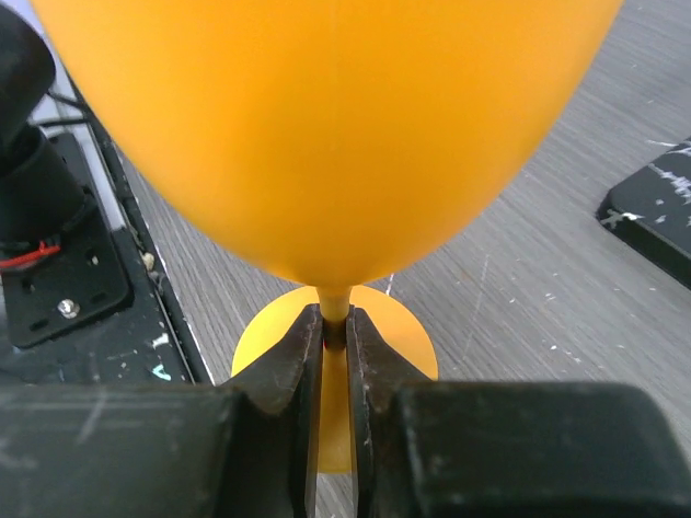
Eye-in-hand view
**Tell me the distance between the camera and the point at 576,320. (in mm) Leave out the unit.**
248

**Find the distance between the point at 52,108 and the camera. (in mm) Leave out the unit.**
392

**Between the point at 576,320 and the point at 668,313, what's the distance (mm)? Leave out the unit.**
54

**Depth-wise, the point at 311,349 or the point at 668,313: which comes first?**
point at 311,349

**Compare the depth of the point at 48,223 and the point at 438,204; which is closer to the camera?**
point at 438,204

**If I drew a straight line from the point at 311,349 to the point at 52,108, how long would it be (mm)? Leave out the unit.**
423

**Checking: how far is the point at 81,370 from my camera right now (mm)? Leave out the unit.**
238

